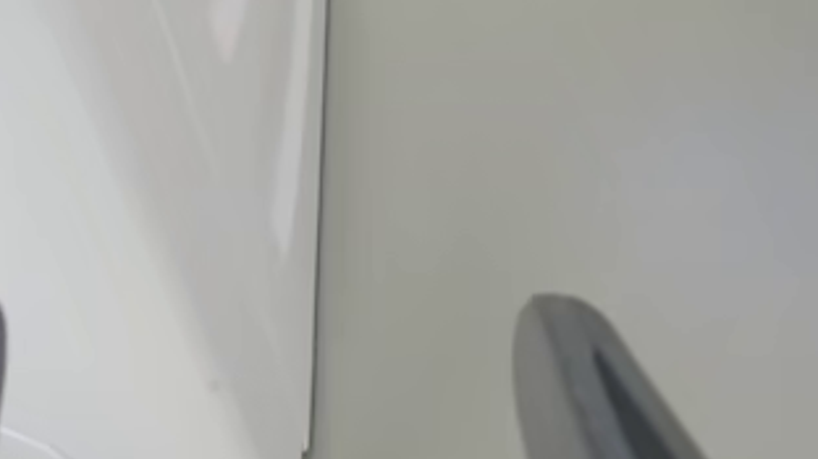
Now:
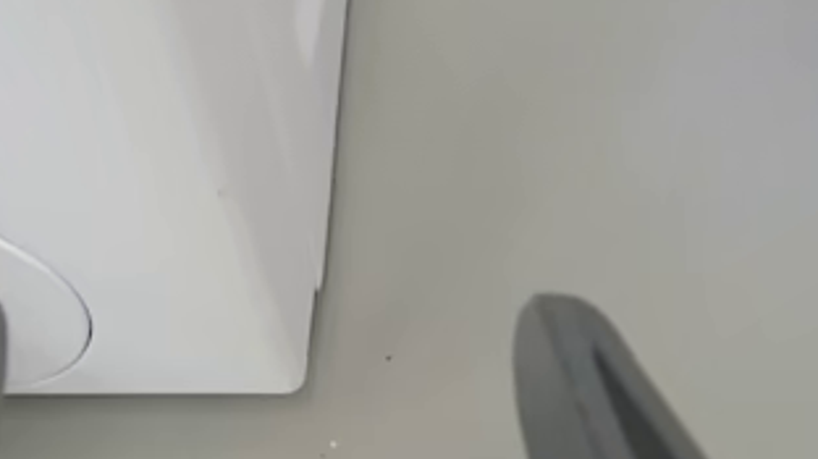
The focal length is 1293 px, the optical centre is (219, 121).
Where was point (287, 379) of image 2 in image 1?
out of view
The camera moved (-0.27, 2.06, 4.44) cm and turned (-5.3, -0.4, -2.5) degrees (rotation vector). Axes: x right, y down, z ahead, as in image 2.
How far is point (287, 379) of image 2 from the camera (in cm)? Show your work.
Match in image 1: out of view, so can't triangulate
Depth ≈ 36.5 cm
